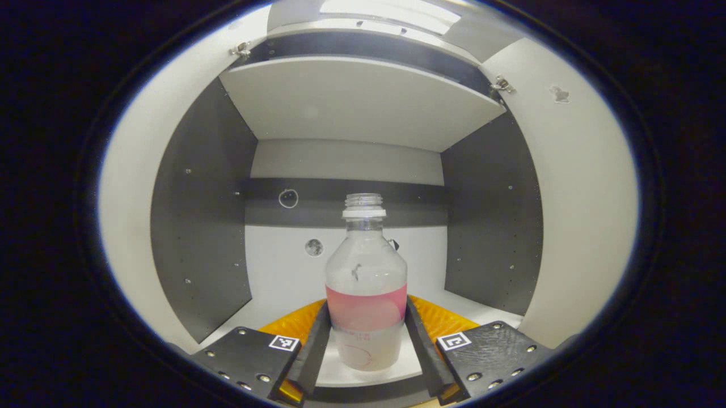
depth from camera for pixel 474,103
Measure in mm. A rough figure will do.
247 millimeters.
pixel 374,301 further from lens than pixel 445,130
(Y/N)
N.
Could you tell me how far apart pixel 270,149 and pixel 348,129 really are in mm? A rough figure will do.
199 millimeters.
Is pixel 329,167 less than 600 millimeters away from where the picture was taken? (Y/N)
Y.
How far are pixel 374,301 and pixel 445,130 from each other in mm? A rough figure will do.
425 millimeters.
how far between pixel 329,167 and pixel 474,103
Measure in mm. A rough figure will do.
361 millimeters.
Quick one: depth of pixel 370,69 in mm? A rough figure will do.
198 millimeters.
